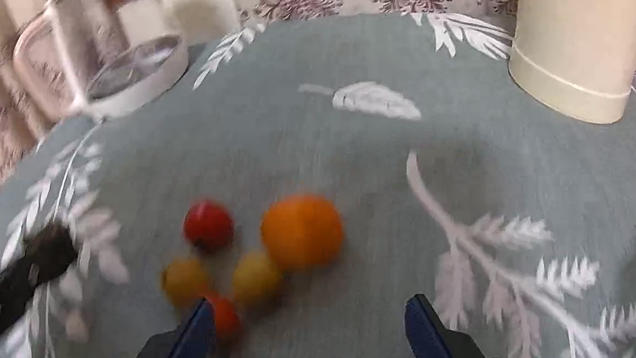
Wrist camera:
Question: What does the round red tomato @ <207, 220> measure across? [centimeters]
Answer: Best guess: 2.9 centimeters.

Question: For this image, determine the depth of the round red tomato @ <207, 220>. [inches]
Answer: Maybe 7.0 inches.

